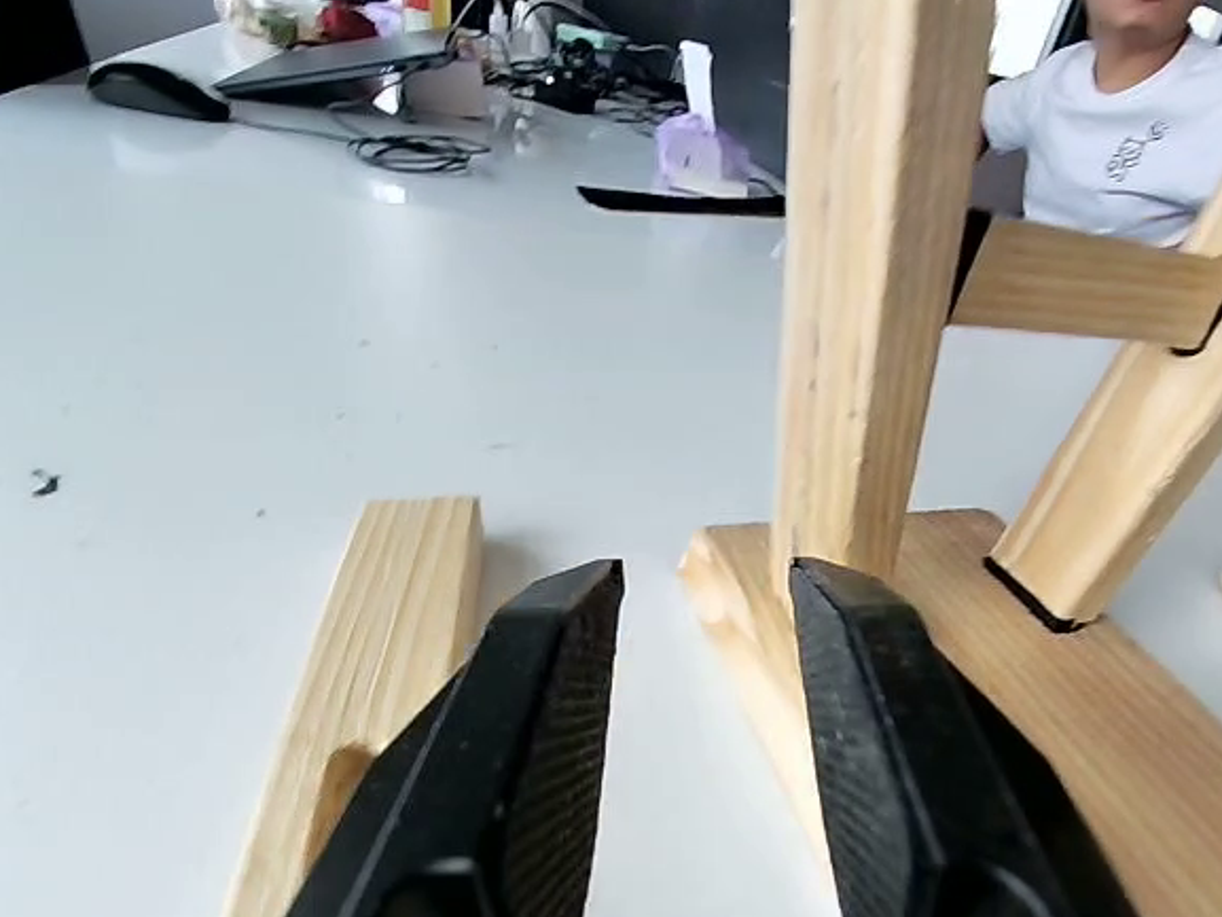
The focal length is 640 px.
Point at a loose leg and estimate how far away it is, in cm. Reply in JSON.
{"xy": [371, 682], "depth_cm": 15.2}
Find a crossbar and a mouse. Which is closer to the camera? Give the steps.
Crossbar: at (1091, 280), depth ≈ 15.6 cm
Mouse: at (147, 87), depth ≈ 53.3 cm
Depths: 15.6 < 53.3
Closer: crossbar
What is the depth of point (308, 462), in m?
0.23
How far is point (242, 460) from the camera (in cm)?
22.8
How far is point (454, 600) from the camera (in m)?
0.18
